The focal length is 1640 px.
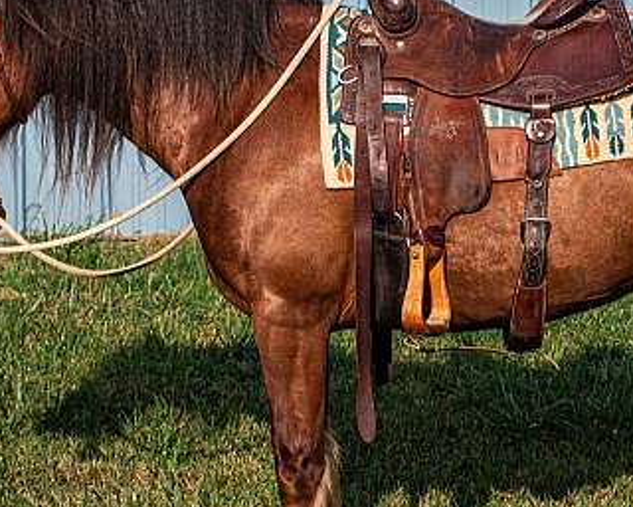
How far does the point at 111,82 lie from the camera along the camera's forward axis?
527 centimetres

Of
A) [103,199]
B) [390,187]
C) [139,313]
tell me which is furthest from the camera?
[103,199]

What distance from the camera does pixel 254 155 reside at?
203 inches

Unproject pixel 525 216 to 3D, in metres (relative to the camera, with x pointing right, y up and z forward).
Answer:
(0.64, 0.11, 5.03)

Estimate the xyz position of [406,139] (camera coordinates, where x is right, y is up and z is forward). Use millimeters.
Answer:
(276, 349, 5031)

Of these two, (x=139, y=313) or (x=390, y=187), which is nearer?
(x=390, y=187)

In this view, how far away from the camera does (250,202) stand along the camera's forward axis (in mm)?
5115

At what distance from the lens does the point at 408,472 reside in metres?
6.90

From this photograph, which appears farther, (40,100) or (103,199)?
(103,199)

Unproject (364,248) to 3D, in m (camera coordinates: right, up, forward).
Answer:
(0.15, 0.02, 4.99)

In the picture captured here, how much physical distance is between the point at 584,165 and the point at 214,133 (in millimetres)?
1184

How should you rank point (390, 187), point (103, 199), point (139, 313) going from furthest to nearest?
point (103, 199) → point (139, 313) → point (390, 187)

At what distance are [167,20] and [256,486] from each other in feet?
7.46

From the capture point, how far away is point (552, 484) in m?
6.78

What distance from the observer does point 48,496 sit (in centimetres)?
682

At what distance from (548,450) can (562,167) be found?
96.4 inches

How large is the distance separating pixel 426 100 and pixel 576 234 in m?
0.63

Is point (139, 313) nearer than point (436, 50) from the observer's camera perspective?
No

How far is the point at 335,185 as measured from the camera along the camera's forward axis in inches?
199

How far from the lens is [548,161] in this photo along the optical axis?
4999mm

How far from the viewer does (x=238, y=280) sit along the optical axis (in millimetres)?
5205

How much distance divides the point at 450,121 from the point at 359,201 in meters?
0.37

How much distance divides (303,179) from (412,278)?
1.49ft
